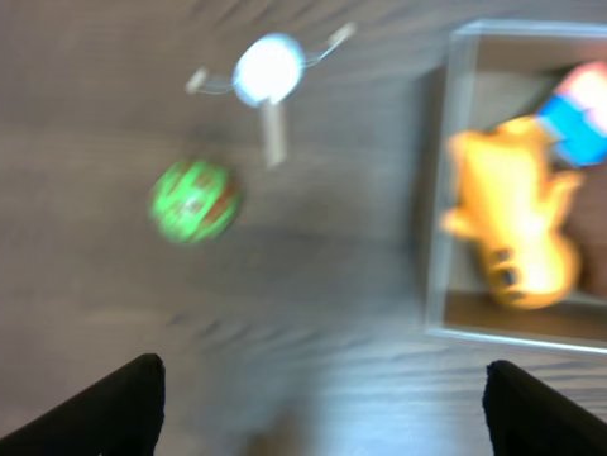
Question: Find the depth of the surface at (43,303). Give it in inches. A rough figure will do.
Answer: Approximately 16 inches.

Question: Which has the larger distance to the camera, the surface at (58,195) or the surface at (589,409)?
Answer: The surface at (58,195) is the farther one.

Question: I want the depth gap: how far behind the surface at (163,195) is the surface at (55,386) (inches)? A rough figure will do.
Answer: About 5 inches.

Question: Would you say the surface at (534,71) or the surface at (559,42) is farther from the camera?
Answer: The surface at (534,71) is the more distant one.

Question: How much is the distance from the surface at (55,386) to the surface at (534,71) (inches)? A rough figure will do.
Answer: Roughly 21 inches.

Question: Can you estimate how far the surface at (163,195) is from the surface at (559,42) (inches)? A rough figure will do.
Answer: Estimated: 11 inches.

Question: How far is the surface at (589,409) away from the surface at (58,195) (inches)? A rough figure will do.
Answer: Close to 20 inches.

